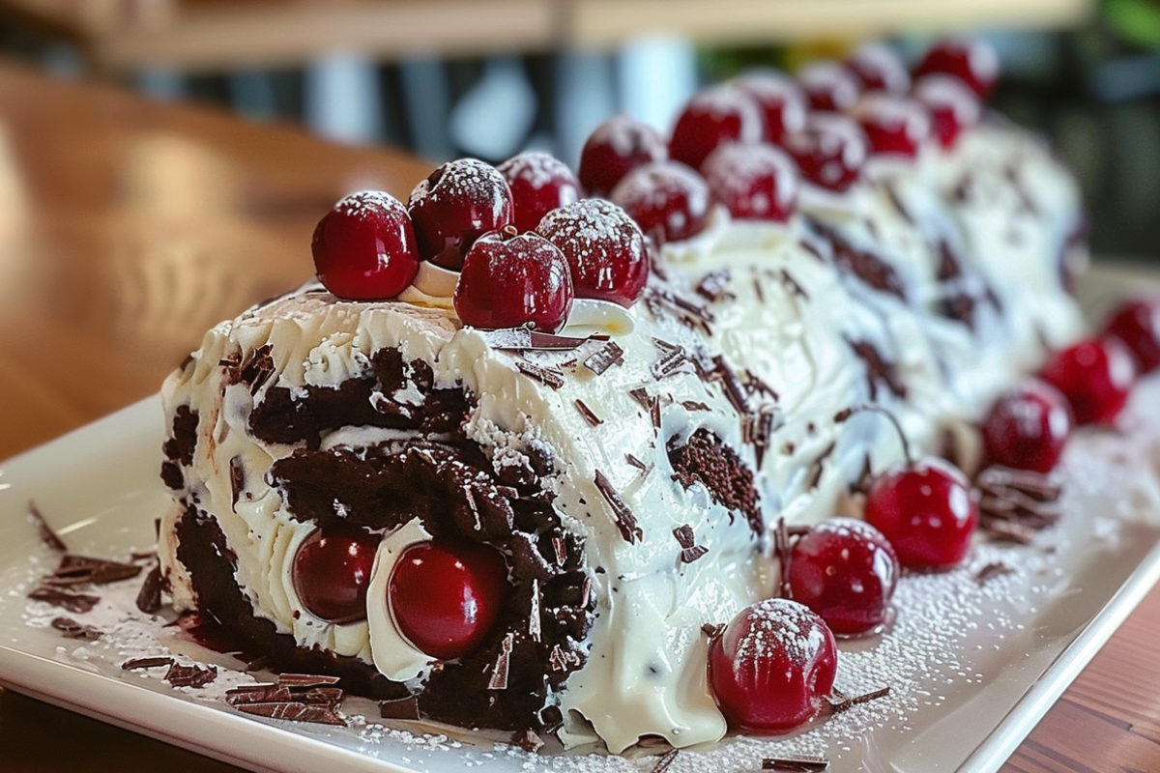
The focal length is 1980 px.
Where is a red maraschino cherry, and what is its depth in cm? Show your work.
Pixel: (920, 505)
Opposite edges: (862, 406), (955, 564)
Span in pixels = √((955 - 862)² + (564 - 406)²) = 183 px
Real span ≈ 4.0 cm
Depth = focal length × real span / span in pixels = 1980 × 4.0 / 183 = 43.3 cm
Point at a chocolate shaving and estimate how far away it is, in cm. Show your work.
Pixel: (294, 712)
Opposite edges: (234, 707), (344, 722)
Span in pixels = √((344 - 234)² + (722 - 707)²) = 111 px
Real span ≈ 1.9 cm
Depth = focal length × real span / span in pixels = 1980 × 1.9 / 111 = 33.9 cm
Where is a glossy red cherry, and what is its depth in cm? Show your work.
Pixel: (772, 667)
Opposite edges: (737, 728), (805, 608)
Span in pixels = √((805 - 737)² + (728 - 608)²) = 138 px
Real span ≈ 2.5 cm
Depth = focal length × real span / span in pixels = 1980 × 2.5 / 138 = 35.9 cm
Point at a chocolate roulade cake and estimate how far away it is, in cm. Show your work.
Pixel: (613, 396)
Opposite edges: (174, 605), (1072, 181)
Span in pixels = √((1072 - 174)² + (605 - 181)²) = 993 px
Real span ≈ 18.3 cm
Depth = focal length × real span / span in pixels = 1980 × 18.3 / 993 = 36.5 cm
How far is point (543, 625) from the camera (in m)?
0.349
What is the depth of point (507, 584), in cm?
35.0
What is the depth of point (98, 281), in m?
0.566
